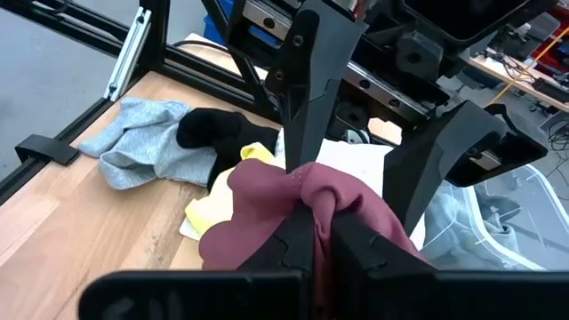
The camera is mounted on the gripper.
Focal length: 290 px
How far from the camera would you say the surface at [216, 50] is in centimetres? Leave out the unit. 63.5
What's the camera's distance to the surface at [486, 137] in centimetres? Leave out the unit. 14.7
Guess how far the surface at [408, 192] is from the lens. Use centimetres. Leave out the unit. 13.2
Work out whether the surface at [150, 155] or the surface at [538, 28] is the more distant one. surface at [538, 28]
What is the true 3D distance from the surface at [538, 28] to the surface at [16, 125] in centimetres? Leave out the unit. 349.7
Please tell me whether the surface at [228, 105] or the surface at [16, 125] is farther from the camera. surface at [16, 125]
